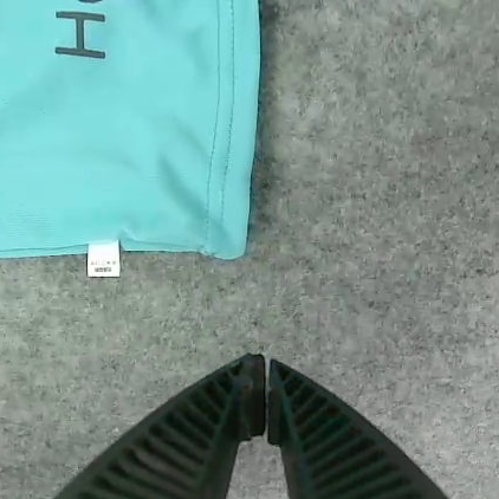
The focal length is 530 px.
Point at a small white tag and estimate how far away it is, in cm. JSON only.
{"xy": [103, 260], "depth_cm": 24.5}
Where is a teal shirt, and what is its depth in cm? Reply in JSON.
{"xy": [66, 142], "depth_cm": 22.9}
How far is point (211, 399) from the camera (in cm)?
11.5
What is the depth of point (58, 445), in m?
0.264
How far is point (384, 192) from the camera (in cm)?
25.0
